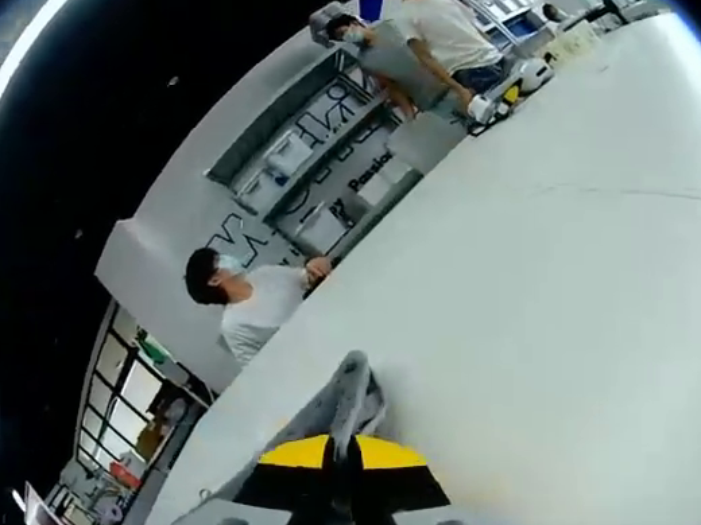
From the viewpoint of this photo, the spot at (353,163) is 2.45 m away.
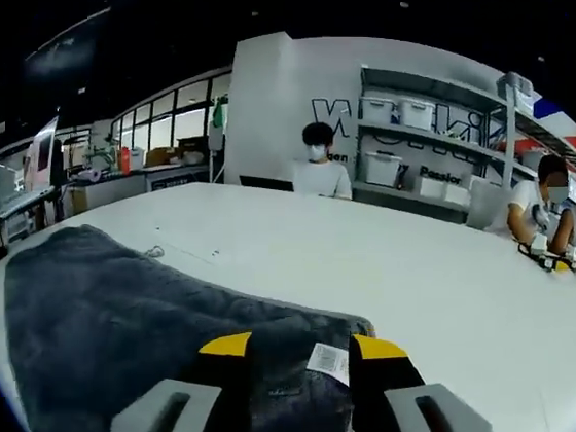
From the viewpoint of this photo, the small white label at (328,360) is 0.14 m away.
